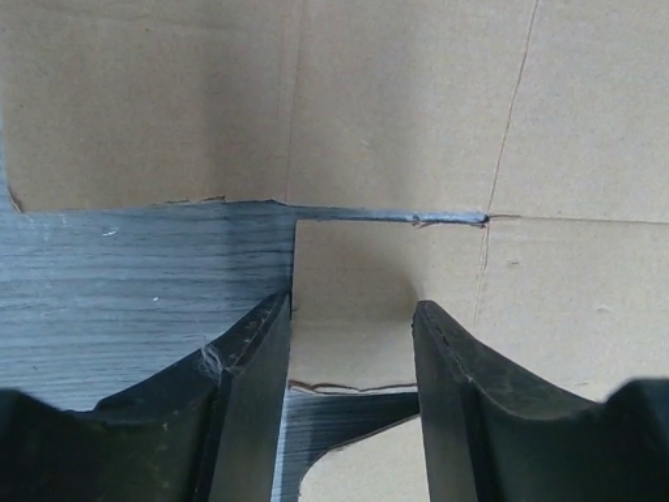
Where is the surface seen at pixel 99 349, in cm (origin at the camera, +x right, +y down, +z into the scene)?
(-6.6, 2.8, 14.7)

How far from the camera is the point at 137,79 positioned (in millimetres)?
119

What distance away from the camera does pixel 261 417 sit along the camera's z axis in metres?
0.108

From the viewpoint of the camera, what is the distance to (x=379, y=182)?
14.2 cm

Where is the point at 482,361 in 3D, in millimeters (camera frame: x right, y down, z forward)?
(28, 20, 94)

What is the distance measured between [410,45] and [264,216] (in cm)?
5.9

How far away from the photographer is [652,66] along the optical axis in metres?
0.144

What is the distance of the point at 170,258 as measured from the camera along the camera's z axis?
0.458ft

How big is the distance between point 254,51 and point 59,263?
0.241 feet

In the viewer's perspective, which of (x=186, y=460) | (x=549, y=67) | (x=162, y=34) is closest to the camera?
(x=186, y=460)

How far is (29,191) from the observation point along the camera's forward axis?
0.409 ft

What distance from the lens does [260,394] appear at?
0.346 feet

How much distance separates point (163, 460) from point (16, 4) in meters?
0.103

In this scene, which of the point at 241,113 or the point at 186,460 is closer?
the point at 186,460

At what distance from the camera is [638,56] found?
0.142 m

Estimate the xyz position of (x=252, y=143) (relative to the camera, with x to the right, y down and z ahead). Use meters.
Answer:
(-0.021, -0.027, 0.131)

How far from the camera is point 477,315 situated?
0.169 meters

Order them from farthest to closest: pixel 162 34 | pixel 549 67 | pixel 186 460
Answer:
pixel 549 67, pixel 162 34, pixel 186 460

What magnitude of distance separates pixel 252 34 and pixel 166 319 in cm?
8.0

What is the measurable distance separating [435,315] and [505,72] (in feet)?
0.225

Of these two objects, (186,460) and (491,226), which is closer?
(186,460)

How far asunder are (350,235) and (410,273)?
2.4 centimetres
